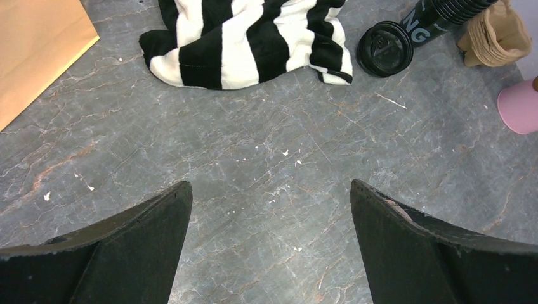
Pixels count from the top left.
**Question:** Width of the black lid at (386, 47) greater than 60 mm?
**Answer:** yes

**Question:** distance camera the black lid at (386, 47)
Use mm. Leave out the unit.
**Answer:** 488

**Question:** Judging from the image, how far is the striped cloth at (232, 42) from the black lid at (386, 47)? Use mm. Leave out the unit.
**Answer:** 285

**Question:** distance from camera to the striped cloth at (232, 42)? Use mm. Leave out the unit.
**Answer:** 373

